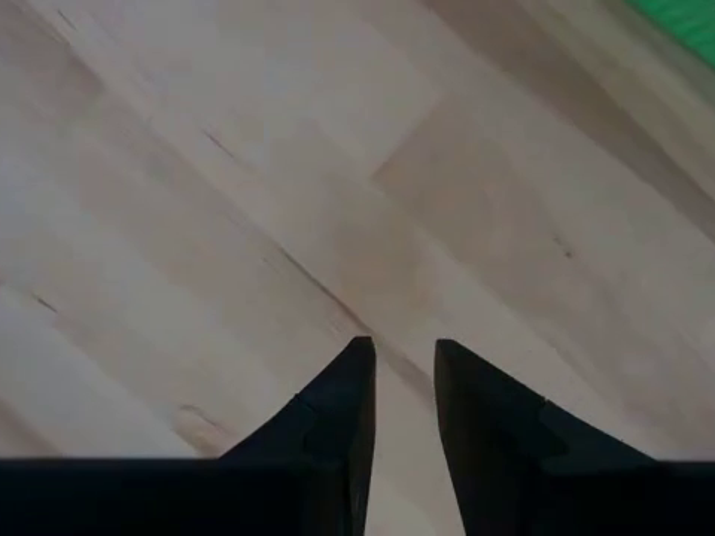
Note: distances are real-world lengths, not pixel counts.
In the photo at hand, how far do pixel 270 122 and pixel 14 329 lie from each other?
5.59 inches

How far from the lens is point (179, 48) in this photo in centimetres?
19.8

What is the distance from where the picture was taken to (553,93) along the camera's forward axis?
20.0 cm

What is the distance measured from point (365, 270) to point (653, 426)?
0.476ft

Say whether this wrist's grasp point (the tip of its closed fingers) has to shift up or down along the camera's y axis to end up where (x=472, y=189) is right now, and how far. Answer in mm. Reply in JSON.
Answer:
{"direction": "up", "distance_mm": 52}

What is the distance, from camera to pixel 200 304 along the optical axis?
20.8 centimetres

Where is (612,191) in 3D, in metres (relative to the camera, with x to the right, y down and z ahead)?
(0.107, -0.032, 0.203)

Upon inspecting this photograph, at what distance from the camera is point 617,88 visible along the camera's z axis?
0.654 feet

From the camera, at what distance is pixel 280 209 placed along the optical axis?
0.204m

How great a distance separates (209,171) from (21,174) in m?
0.079

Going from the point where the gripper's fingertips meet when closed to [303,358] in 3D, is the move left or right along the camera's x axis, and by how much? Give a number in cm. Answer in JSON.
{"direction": "left", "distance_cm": 3.5}

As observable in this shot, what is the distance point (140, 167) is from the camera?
0.203 m

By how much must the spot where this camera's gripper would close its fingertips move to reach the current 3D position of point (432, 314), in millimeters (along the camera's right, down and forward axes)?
(20, 1, 99)

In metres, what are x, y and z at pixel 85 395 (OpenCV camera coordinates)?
(-0.119, 0.056, 0.212)

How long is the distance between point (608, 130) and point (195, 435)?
21.9cm

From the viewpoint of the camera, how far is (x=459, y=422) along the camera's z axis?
0.083 metres

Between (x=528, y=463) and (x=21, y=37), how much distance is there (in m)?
0.241

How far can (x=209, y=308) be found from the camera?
0.208m

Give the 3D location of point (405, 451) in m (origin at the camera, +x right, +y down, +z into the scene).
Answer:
(0.021, 0.081, 0.214)

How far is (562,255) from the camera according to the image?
0.205 meters

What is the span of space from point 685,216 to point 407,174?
0.120m

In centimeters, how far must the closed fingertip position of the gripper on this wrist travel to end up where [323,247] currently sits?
10.4
